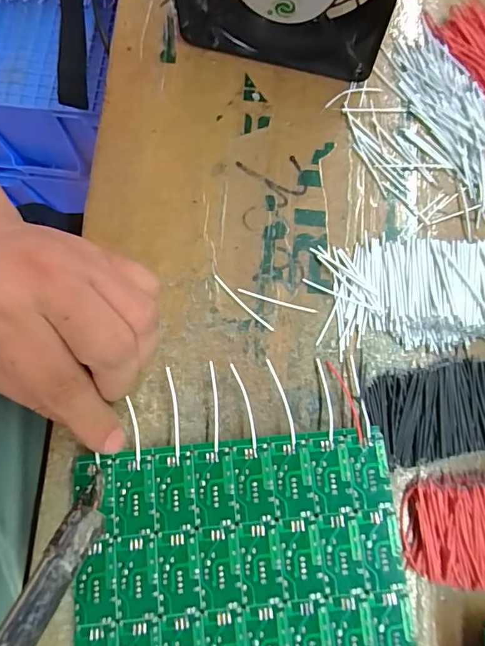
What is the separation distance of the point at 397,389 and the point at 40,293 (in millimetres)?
179

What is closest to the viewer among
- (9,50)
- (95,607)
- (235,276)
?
(95,607)

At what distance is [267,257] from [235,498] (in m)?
0.132

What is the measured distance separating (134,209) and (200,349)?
0.094m

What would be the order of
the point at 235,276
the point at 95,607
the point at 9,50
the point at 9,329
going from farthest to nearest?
1. the point at 9,50
2. the point at 235,276
3. the point at 95,607
4. the point at 9,329

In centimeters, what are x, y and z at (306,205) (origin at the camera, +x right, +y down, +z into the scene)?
(3.8, -7.0, 26.1)

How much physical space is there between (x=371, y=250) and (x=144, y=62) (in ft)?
0.605

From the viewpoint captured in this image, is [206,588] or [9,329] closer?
[9,329]

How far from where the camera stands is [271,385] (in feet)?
0.784

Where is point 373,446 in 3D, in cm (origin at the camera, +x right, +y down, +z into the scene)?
(6.7, 6.3, 21.9)

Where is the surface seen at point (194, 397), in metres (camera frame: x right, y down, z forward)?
(-0.026, 0.041, 0.238)

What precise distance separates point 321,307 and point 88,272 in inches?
4.89

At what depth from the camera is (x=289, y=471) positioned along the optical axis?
21.8 cm

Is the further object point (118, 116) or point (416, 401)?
point (118, 116)

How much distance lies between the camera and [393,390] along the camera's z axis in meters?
0.232

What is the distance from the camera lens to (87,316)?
0.606 feet

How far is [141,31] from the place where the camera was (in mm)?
284

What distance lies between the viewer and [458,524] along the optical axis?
21.0 cm

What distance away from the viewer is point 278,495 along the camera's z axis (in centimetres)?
21.4

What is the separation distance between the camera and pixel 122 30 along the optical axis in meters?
0.285

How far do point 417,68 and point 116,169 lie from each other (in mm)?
197

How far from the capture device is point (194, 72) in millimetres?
280

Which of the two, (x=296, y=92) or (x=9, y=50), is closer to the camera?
(x=296, y=92)
